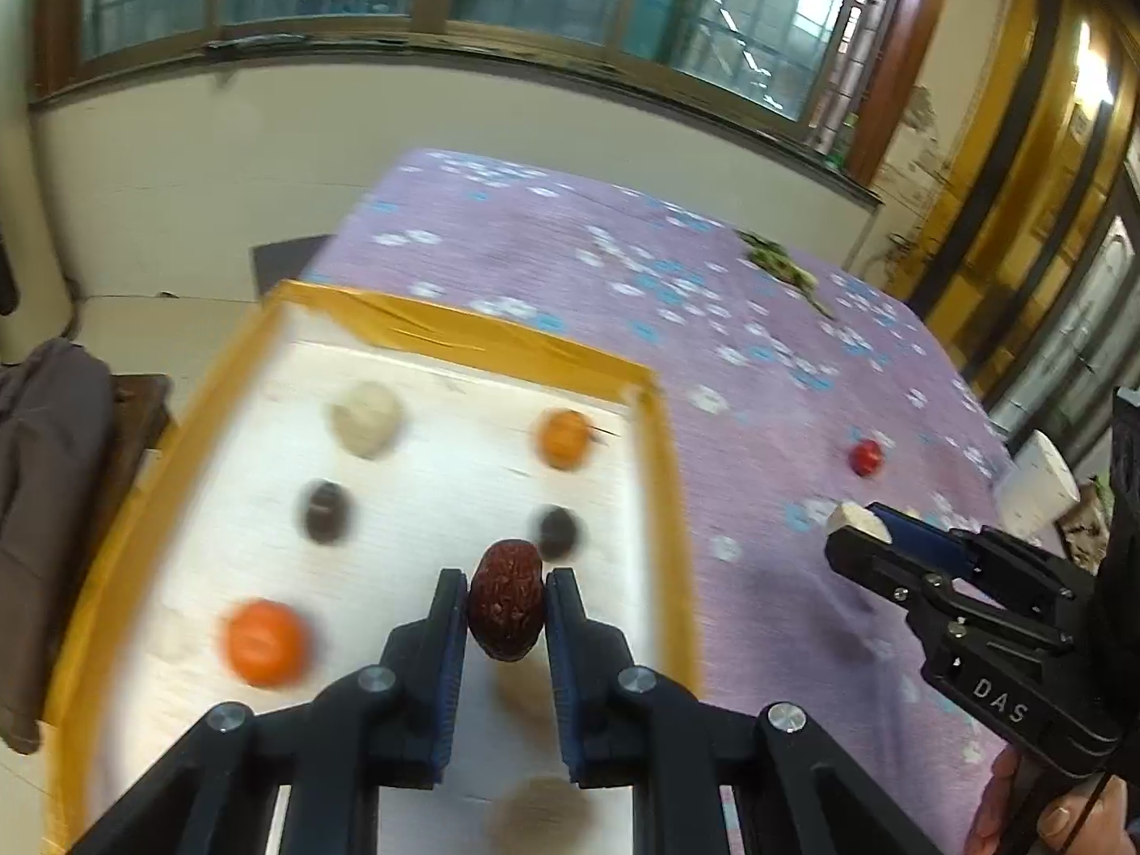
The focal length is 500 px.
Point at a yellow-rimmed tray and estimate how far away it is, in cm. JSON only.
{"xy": [212, 534], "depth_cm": 19.8}
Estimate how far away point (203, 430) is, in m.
0.203
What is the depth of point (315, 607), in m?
0.193
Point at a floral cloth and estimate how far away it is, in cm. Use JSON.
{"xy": [774, 388], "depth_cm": 37.4}
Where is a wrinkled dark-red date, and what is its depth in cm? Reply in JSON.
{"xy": [504, 611], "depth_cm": 11.3}
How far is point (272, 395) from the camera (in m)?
0.256
